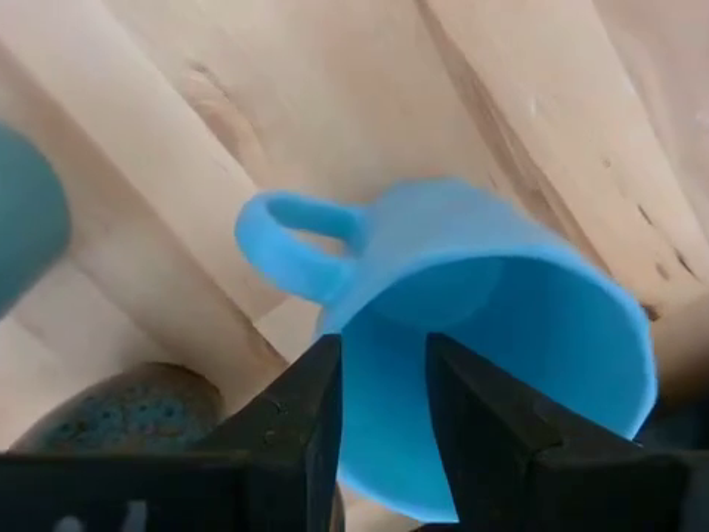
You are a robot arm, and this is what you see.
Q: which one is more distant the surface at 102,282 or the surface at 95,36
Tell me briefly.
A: The surface at 102,282, by depth.
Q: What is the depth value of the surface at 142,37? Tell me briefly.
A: Approximately 0.172 metres.
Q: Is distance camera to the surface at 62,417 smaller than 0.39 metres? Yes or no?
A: Yes.
